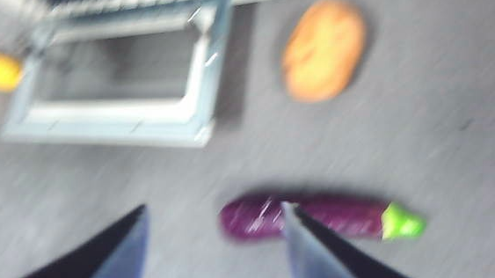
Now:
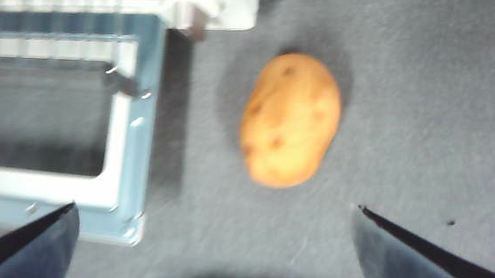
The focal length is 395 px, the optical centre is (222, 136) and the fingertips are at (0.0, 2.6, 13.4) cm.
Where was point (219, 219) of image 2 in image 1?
[271, 141]
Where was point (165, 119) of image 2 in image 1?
[234, 70]
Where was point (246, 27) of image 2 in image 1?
out of view
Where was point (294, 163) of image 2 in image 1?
[326, 82]
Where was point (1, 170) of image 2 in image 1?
[112, 103]
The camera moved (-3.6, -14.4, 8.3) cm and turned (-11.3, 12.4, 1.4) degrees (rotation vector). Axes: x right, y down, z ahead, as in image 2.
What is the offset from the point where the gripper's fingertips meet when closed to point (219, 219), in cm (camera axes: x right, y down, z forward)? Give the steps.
In image 1: (271, 141)
Lens distortion: small
Without the rotation = (271, 141) rotated by (11.3, -12.4, -1.4) degrees = (184, 62)
Disparity in y = 62 - 219 = -157 px
Pixels from centre = 62 - 136 = -74 px
Depth = (focal length × move down - pixels from centre × move ahead) / disparity = (395 × (-14.4) - (-74) × 8.3) / (-157) = (-5688 - (-614.2)) / (-157) = -5073.8 / (-157) = 32.3 cm
Right of the camera = (x - centre x) × depth / focal length = (219 - 222) × 32.3 / 395 = -0.2 cm
Down from the camera = (y - centre y) × depth / focal length = (219 - 136) × 32.3 / 395 = 6.8 cm
Offset = (right, down, depth) - fingertips = (-0.2, 6.8, 32.3) - (0.0, 2.6, 13.4) = (-0.2, 4.2, 18.9) cm
Between the fingers? no
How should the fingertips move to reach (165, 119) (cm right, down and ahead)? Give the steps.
In image 1: (234, 70)
Lens distortion: small
Without the rotation = (234, 70) rotated by (11.3, -12.4, -1.4) degrees = (143, -15)
Disparity in y = -15 - 119 = -134 px
Pixels from centre = -15 - 136 = -151 px
Depth = (focal length × move down - pixels from centre × move ahead) / disparity = (395 × (-14.4) - (-151) × 8.3) / (-134) = (-5688 - (-1253.3)) / (-134) = -4434.7 / (-134) = 33.1 cm
Right of the camera = (x - centre x) × depth / focal length = (165 - 222) × 33.1 / 395 = -4.8 cm
Down from the camera = (y - centre y) × depth / focal length = (119 - 136) × 33.1 / 395 = -1.4 cm
Offset = (right, down, depth) - fingertips = (-4.8, -1.4, 33.1) - (0.0, 2.6, 13.4) = (-4.8, -4.0, 19.7) cm
Between the fingers? no
